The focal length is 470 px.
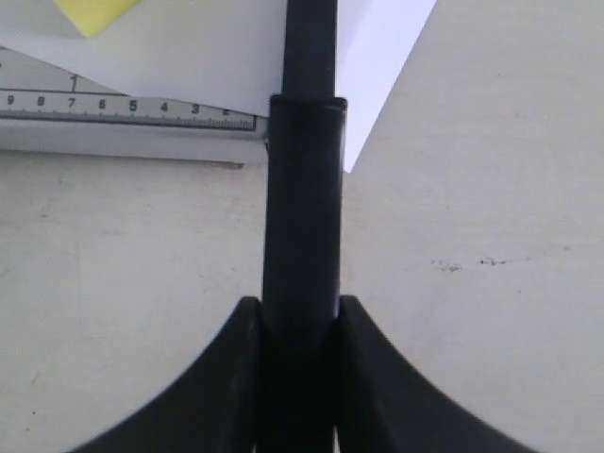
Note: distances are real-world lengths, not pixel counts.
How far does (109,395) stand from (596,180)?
206 millimetres

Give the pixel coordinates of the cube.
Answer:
[93,12]

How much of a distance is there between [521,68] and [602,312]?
102 mm

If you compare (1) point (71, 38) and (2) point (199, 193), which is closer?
(1) point (71, 38)

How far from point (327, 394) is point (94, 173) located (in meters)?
0.149

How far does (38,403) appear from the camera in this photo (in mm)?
174

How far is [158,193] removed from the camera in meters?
0.188

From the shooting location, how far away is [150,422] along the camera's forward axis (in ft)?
0.209

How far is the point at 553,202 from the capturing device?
0.612 feet

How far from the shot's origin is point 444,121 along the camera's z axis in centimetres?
19.3

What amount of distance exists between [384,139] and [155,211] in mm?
97

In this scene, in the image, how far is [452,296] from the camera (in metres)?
0.181

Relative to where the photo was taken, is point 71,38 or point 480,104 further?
point 480,104

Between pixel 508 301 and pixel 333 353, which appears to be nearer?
pixel 333 353

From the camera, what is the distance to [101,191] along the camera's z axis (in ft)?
0.616

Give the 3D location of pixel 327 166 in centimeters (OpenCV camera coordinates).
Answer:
(0.6, -0.7, 10.1)

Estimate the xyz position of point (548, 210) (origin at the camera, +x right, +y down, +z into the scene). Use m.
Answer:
(0.099, 0.004, 0.186)

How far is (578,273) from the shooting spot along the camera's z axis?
7.17 inches
